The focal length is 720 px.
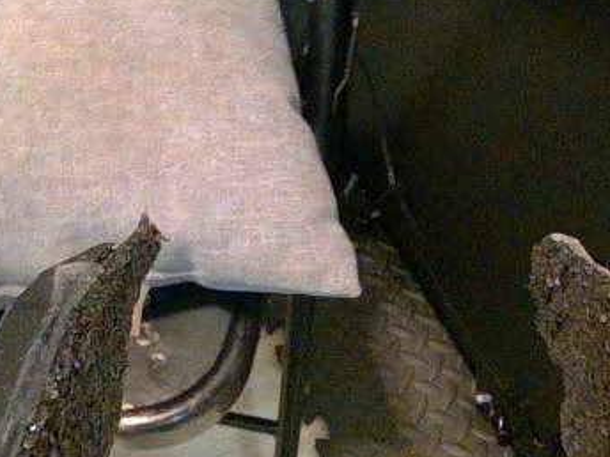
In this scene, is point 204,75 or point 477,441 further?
point 477,441

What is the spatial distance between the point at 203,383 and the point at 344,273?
0.337 ft

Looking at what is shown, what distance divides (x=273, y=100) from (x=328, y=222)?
0.076 m

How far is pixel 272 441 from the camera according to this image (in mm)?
793

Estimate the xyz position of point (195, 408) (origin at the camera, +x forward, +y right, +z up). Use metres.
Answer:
(0.409, -0.061, -0.100)

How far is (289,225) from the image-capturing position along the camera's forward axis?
0.382 m

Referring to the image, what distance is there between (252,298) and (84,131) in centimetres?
14.4

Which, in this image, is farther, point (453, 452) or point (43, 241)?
point (453, 452)

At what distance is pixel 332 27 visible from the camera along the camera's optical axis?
0.486m

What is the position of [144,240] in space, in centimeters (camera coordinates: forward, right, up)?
(11.0, -2.5, -0.2)

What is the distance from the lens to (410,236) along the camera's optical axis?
84.6 cm

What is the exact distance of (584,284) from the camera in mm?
100

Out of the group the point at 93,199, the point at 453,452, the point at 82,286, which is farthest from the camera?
the point at 453,452

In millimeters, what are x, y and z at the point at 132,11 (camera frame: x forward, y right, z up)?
(407, -100, 126)

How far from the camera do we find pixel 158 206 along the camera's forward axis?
0.367m

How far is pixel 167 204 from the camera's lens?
1.207ft

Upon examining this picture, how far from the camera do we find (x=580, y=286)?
10.1cm

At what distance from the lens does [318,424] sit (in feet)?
2.657

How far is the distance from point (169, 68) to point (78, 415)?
33.2cm

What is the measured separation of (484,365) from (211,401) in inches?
17.73

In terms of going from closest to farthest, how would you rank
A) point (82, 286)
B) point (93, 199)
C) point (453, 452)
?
point (82, 286)
point (93, 199)
point (453, 452)

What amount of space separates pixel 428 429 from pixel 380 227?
0.255 metres

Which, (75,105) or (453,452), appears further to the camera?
(453,452)
